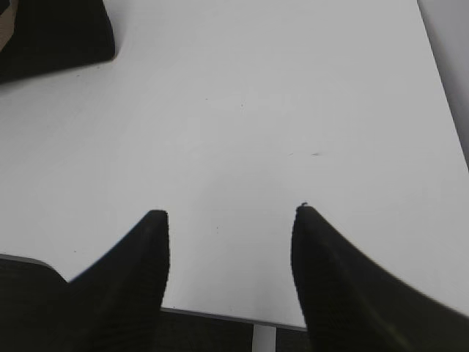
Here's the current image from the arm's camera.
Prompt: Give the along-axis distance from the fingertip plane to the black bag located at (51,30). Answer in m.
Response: 0.305

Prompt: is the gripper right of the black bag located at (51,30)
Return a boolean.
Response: true

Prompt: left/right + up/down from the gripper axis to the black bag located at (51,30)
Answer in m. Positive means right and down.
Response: -0.182, -0.042

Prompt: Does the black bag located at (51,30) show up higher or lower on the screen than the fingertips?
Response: higher

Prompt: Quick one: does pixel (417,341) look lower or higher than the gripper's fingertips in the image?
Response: lower

